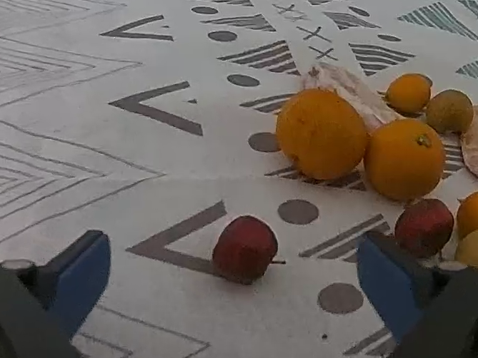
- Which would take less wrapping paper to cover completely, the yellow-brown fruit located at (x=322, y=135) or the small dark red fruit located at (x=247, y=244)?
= the small dark red fruit
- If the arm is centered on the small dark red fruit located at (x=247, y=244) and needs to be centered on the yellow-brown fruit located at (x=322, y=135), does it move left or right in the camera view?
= right
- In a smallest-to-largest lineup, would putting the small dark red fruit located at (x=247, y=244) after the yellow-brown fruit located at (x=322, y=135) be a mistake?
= yes
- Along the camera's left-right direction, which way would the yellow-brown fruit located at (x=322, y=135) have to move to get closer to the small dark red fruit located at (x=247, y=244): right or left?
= left
